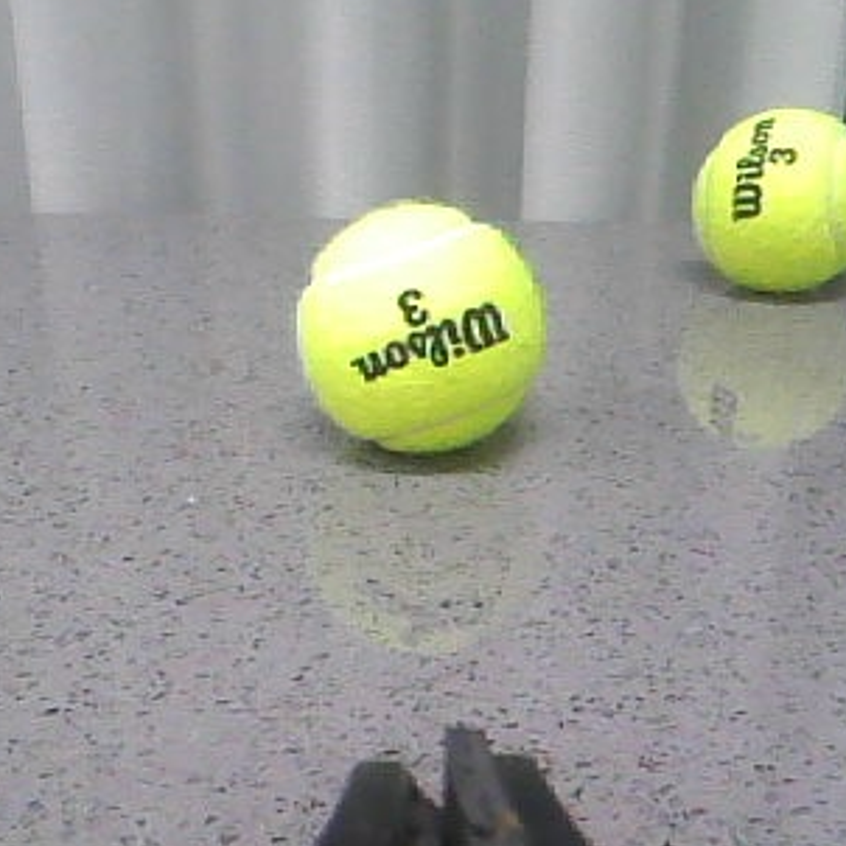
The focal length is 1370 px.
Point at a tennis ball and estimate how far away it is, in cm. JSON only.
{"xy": [415, 329], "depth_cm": 35.2}
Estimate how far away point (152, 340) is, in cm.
47.6
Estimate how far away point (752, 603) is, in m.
0.310
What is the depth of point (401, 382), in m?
0.355
